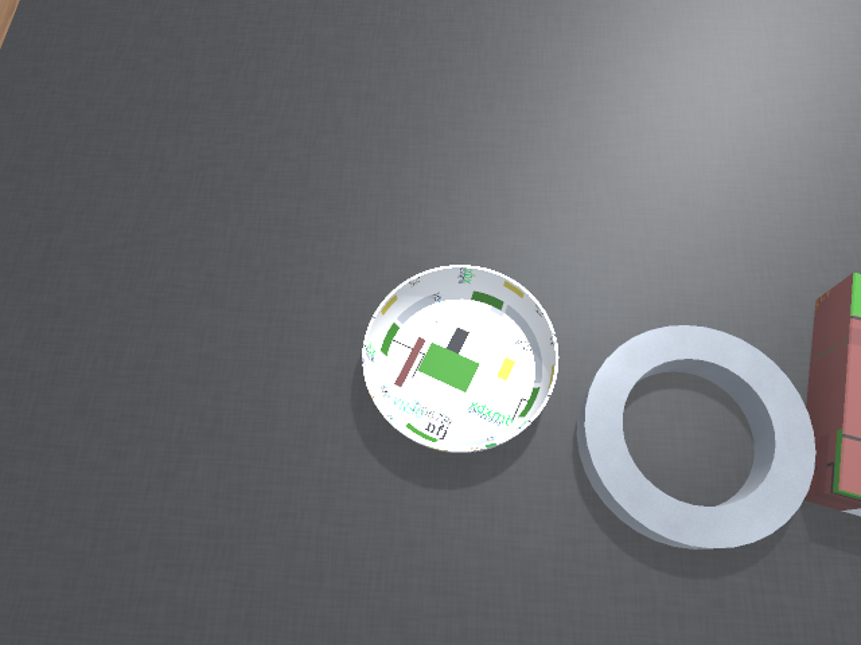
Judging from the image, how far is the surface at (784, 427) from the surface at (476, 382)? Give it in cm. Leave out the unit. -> 16.0
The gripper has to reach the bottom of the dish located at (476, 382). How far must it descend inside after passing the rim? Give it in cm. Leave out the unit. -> 2.7
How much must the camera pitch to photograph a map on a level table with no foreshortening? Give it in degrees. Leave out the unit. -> 21
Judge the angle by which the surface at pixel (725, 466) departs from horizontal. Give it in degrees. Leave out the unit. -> 0
